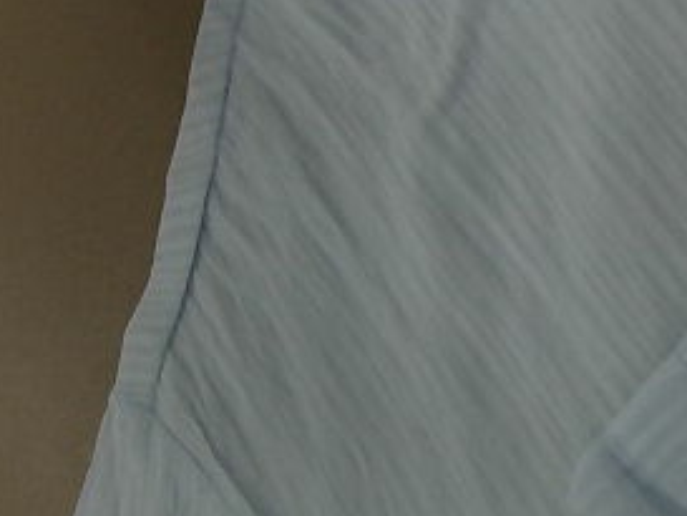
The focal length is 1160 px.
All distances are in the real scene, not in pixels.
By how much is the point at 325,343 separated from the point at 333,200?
0.039 meters

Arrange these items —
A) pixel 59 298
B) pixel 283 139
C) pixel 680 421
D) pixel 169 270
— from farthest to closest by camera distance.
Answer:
pixel 59 298
pixel 169 270
pixel 283 139
pixel 680 421

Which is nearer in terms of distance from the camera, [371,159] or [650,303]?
[650,303]

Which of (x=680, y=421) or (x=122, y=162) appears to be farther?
(x=122, y=162)

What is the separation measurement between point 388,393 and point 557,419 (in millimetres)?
49

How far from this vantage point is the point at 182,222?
0.347 m

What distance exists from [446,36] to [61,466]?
190 mm

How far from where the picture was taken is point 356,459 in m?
0.313

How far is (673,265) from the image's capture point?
26.0 cm

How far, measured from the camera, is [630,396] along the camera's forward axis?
0.873 feet

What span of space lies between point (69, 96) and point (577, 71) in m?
0.172

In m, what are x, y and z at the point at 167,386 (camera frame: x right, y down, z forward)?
(-0.052, 0.038, 0.353)

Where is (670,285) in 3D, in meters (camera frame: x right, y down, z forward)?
(0.075, 0.006, 0.261)

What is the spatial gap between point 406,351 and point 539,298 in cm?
4.1

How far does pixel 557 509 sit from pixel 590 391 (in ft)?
0.102

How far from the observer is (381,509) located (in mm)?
309

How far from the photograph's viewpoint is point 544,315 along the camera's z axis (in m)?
0.279

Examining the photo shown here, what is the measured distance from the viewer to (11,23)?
0.386 m

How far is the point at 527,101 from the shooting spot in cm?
28.2

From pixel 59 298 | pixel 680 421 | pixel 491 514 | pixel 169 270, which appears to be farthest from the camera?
pixel 59 298

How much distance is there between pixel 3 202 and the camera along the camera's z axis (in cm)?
39.2

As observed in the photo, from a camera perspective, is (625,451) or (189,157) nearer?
(625,451)

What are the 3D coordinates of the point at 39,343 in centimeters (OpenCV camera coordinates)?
(-9.7, 2.8, 38.5)
